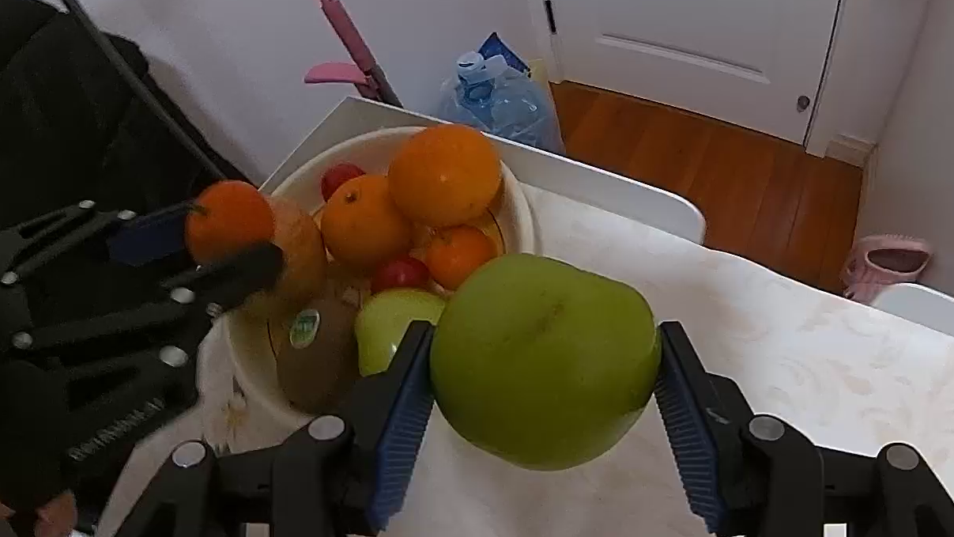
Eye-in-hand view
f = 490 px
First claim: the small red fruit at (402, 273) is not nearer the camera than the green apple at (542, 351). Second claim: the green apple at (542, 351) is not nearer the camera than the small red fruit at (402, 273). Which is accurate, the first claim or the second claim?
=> The first claim
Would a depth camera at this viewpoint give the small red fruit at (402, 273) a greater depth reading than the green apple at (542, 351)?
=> Yes
